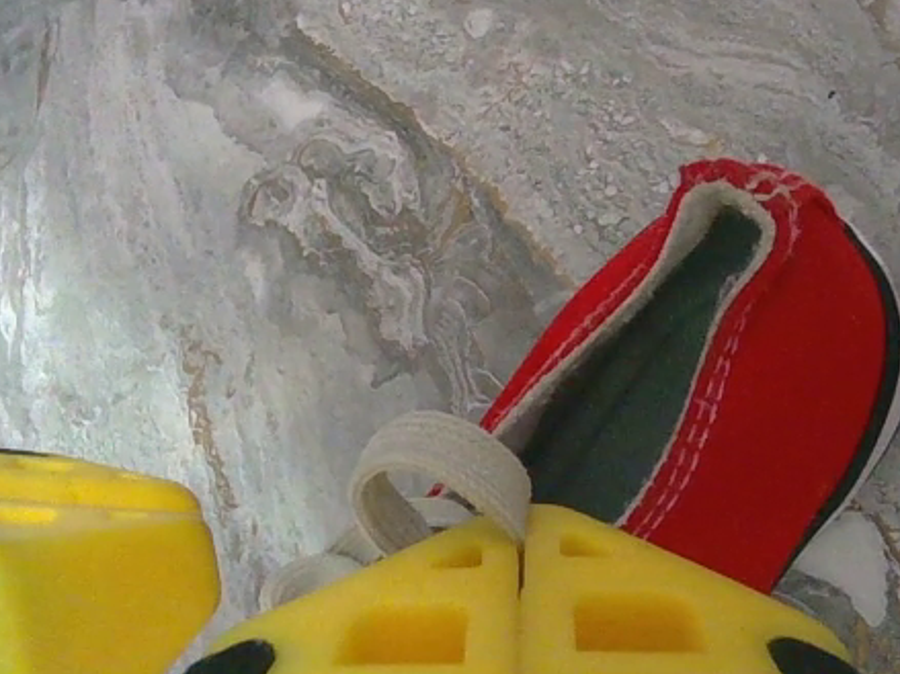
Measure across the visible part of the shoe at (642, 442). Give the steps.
True size ≈ 5.9 cm
Edges: (546, 331), (769, 588)
Size in pixels = √((769 − 546)² + (588 − 331)²) = 340 px
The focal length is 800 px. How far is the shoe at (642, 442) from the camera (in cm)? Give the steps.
Distance from the camera = focal length × true size / size in pixels = 800 × 5.9 / 340 = 13.9 cm
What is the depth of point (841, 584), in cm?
16.4
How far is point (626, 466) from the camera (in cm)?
13.1
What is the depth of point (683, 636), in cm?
7.1
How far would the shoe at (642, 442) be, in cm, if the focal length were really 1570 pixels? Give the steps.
Distance from the camera = focal length × true size / size in pixels = 1570 × 5.9 / 340 = 27.2 cm
